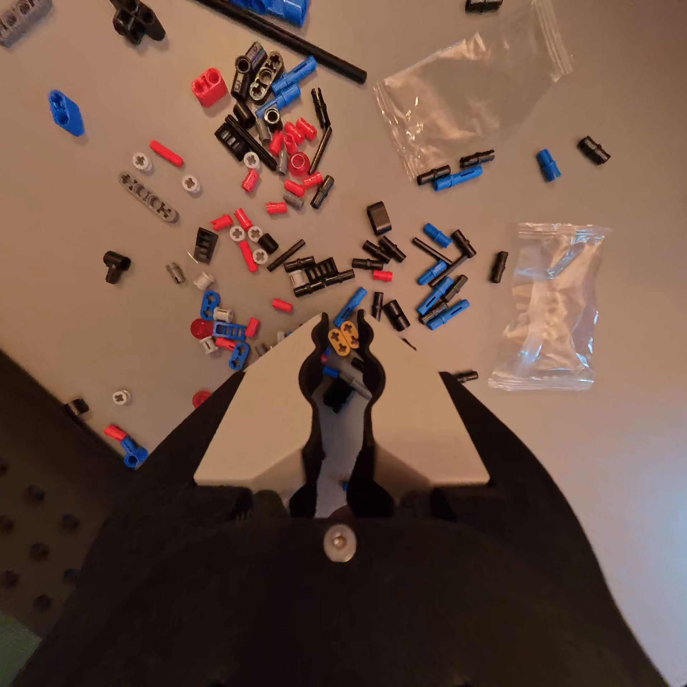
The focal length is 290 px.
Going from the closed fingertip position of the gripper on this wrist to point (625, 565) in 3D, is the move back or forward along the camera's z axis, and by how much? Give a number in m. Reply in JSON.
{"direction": "forward", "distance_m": 0.028}

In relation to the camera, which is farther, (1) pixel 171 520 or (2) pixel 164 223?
(2) pixel 164 223

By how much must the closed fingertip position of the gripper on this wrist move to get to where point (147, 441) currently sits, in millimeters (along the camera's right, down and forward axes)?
(-110, 70, 9)

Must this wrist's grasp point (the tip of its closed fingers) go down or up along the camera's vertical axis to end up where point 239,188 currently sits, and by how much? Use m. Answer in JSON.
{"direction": "up", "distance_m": 0.064}

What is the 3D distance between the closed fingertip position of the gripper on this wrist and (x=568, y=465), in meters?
0.16

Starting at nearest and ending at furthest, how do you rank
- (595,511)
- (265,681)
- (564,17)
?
(265,681)
(564,17)
(595,511)

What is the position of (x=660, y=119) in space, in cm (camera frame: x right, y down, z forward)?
(16.2, -11.5, 14.7)

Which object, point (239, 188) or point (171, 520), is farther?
point (239, 188)

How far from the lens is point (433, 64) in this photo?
141 mm

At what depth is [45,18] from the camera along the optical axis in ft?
0.44

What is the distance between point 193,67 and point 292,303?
0.12m

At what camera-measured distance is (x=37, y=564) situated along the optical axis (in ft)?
0.48

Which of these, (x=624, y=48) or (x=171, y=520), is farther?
(x=624, y=48)

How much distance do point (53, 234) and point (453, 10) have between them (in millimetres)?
226

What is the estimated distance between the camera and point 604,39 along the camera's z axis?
0.466 ft

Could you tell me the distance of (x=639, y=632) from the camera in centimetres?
18.6

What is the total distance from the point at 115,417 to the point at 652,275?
0.31 metres

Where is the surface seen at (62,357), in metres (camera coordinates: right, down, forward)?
(-0.150, 0.008, 0.154)

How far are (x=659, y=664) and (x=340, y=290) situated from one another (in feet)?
1.05

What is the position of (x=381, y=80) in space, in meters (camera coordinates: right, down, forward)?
(0.019, -0.129, 0.142)

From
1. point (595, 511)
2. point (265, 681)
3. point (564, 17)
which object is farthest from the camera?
point (595, 511)

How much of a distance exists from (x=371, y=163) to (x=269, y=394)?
0.13m

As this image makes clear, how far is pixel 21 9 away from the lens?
13.1 cm

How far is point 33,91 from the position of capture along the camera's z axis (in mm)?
138

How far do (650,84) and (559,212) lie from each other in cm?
7.3

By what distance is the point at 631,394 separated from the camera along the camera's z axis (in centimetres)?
16.6

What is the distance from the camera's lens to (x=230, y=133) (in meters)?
0.14
